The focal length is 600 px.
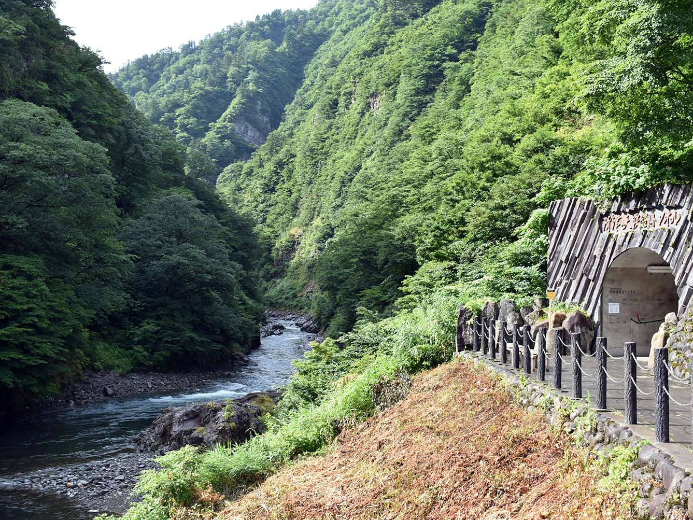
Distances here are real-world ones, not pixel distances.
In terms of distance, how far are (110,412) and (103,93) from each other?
29.7 m

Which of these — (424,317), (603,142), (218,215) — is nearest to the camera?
(424,317)

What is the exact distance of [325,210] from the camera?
78.3 m

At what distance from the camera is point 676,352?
964 cm

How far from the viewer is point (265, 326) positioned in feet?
179

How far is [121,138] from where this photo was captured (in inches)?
1689

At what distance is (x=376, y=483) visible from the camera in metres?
8.02

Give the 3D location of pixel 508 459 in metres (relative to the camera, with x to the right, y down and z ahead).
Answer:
(1.94, 2.38, 7.15)

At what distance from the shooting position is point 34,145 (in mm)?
24514

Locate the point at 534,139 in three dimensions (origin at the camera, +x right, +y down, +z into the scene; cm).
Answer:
(777, -498, 2470)

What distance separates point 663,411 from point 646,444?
13.7 inches

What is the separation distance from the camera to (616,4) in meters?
13.5

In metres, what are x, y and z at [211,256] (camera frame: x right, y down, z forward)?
(-8.35, -0.22, 37.30)

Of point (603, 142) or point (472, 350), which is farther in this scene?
point (603, 142)

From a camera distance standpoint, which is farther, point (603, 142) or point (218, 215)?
point (218, 215)

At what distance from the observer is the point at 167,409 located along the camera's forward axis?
807 inches

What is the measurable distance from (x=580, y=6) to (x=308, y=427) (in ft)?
77.9

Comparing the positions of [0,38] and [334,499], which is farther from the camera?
[0,38]

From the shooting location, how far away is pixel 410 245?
31.9 m

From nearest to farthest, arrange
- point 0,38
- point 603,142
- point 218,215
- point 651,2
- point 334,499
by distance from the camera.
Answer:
point 334,499 → point 651,2 → point 603,142 → point 0,38 → point 218,215

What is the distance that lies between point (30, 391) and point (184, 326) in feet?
36.0

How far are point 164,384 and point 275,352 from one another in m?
11.0

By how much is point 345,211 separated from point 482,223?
38828 millimetres
